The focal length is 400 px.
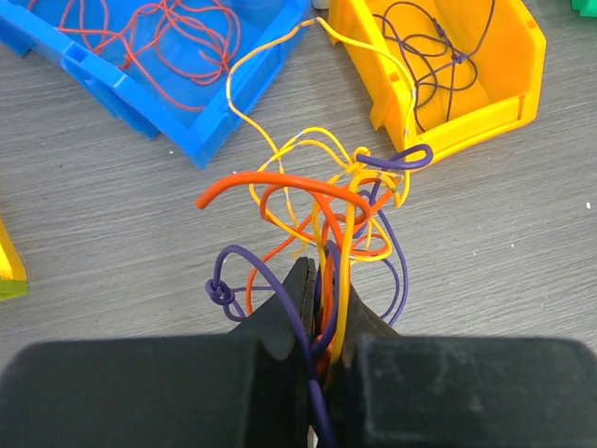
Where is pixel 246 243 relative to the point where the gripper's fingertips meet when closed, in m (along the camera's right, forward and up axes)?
(-0.050, 0.181, 0.003)

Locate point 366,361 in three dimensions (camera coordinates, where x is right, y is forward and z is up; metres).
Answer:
(0.007, 0.039, -0.014)

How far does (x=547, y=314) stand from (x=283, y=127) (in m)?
0.270

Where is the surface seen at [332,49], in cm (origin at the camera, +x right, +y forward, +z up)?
(3.1, 36.3, 15.8)

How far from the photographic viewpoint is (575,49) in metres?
0.360

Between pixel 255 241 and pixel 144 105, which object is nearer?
pixel 144 105

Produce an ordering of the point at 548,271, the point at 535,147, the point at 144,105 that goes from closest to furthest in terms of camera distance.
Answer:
1. the point at 144,105
2. the point at 548,271
3. the point at 535,147

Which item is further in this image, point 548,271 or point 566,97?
point 566,97

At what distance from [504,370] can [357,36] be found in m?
0.314

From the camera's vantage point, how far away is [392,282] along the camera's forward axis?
0.321m

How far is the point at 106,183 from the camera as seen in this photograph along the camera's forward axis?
341 mm

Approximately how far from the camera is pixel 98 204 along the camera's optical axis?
338 millimetres

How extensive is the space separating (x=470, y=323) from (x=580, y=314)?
0.312 feet

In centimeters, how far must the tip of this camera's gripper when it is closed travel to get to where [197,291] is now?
19.8

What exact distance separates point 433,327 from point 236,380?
308mm

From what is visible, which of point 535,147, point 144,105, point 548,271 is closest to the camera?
point 144,105

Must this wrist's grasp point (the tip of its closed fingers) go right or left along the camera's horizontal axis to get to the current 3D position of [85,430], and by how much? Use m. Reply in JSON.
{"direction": "left", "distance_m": 0.025}

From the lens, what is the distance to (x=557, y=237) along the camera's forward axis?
0.326 metres

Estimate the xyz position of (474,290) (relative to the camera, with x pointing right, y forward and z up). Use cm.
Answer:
(14.4, 31.9, -5.5)

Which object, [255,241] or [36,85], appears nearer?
[255,241]

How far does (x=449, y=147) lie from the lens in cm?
30.7

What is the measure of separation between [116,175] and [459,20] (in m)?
0.324

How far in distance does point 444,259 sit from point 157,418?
12.66 inches

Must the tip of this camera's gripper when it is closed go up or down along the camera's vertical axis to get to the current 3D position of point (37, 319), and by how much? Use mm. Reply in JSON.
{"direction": "down", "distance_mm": 54}

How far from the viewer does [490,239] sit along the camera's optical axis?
0.326 metres

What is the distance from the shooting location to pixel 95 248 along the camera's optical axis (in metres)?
0.331

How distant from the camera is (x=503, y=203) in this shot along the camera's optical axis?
0.332 metres
